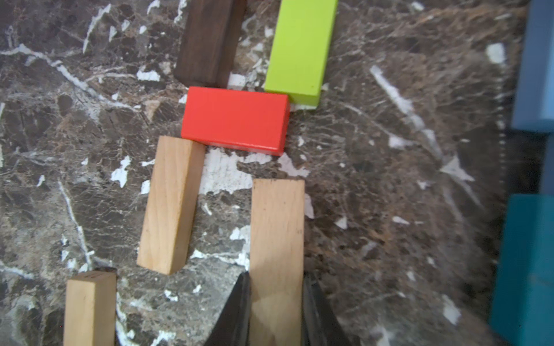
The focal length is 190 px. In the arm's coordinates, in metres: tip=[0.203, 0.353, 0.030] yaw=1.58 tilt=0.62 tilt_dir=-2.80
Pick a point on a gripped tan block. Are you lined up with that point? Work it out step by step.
Gripped tan block: pixel (277, 228)
Where the gripper would land if lowered vertically: (275, 284)
Error right in the picture ~ 0.002 m
Error up in the picture ~ 0.026 m
Picture right, in the arm's axes = (cos(yaw), sin(yaw)) = (cos(1.58), sin(1.58)) = (-0.009, 1.000)
Picture up, in the arm's axes = (-sin(yaw), cos(yaw)) = (-1.000, -0.009)
Move = error right * picture right + error up * picture up = 0.002 * (-0.009, 1.000) + 0.026 * (-1.000, -0.009) = (-0.026, 0.002) m
New position = tip + move = (0.203, 0.353) + (-0.026, 0.002) = (0.177, 0.355) m
Distance to move = sqrt((-0.026)**2 + 0.002**2) = 0.026 m
Lined up (within 0.02 m)? 0.026 >= 0.02, so no
